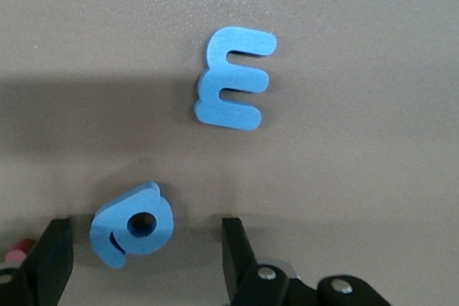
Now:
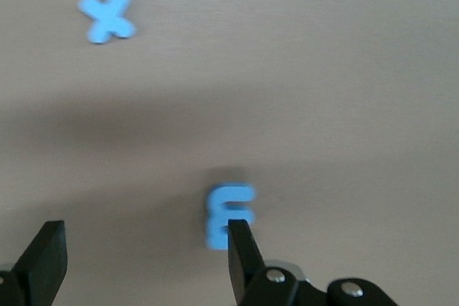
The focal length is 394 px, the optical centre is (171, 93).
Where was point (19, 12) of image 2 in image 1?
out of view
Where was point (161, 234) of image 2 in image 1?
[128, 92]
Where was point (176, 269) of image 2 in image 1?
[143, 148]
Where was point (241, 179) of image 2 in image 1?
[260, 27]
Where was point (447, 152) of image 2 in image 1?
out of view
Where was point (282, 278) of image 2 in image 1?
on the gripper
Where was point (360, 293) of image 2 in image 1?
on the gripper
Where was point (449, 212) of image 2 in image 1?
out of view
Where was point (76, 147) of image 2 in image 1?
out of view
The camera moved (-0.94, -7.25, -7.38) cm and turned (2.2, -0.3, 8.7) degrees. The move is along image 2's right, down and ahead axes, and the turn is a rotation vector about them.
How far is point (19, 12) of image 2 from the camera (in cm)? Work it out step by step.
Same point in image 1: out of view, so can't triangulate
Depth ≈ 20.9 cm
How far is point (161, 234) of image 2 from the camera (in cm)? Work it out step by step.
Same point in image 1: (128, 92)
Lens distortion: small
Without the rotation = (128, 92) rotated by (-2.2, 0.3, -8.7) degrees = (132, 113)
Parallax in y = 113 - 234 = -121 px
Pixels from centre = 113 - 93 = 20 px
Depth = (focal length · move down - pixels from centre · move ahead) / parallax = (394 · (-7.25) - 20 · (-7.38)) / (-121) = (-2856.5 - (-147.6)) / (-121) = -2708.9 / (-121) = 22.4 cm
